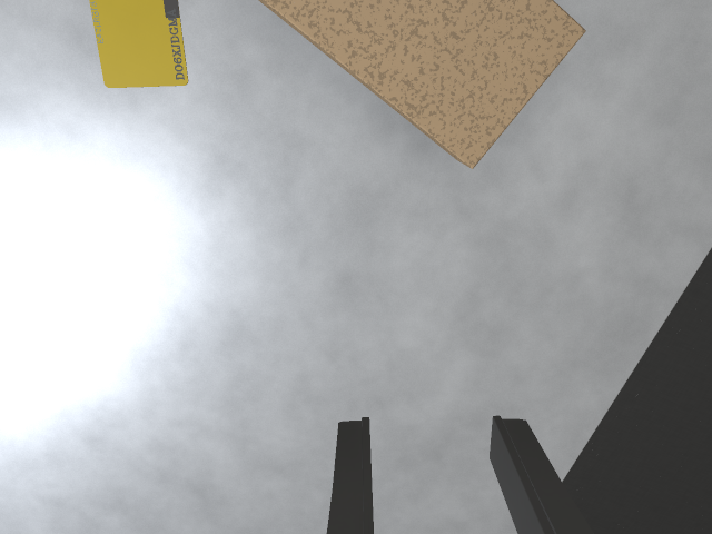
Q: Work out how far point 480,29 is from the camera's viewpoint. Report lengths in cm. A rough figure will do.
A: It's roughly 26 cm from the lens.
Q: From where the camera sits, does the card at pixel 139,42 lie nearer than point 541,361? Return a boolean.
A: True
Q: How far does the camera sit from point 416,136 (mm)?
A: 322 mm or so.
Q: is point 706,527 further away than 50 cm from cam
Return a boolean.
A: True
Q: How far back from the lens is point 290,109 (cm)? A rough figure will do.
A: Point 290,109 sits about 32 cm away.
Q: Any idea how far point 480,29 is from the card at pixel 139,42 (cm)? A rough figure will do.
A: I get 21 cm.
